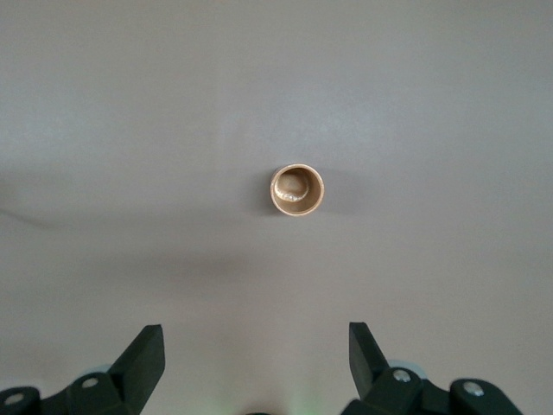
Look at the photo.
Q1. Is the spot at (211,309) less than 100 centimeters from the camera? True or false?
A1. True

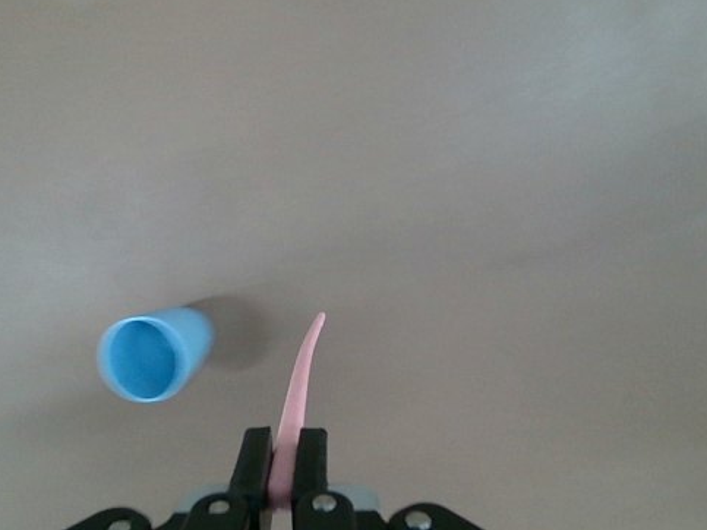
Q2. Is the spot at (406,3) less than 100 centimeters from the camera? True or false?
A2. True

